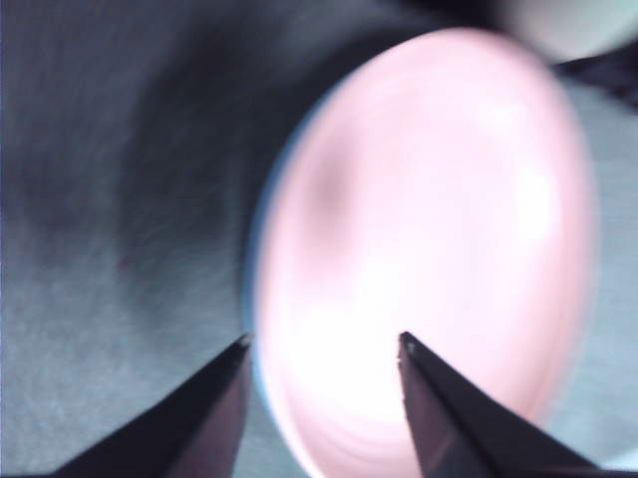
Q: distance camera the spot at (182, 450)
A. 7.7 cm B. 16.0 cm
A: A
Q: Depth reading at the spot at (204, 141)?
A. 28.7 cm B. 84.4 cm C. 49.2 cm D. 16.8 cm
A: D
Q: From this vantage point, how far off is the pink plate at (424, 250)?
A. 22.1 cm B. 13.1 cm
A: A
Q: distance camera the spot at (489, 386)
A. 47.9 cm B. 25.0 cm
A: B
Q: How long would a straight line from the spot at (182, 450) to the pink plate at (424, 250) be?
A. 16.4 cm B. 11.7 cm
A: A
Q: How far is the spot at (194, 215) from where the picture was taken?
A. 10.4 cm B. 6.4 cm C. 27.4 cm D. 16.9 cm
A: D
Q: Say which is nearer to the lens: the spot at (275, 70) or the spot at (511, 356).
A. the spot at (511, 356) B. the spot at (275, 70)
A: B
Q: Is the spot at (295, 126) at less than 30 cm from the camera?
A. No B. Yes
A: B
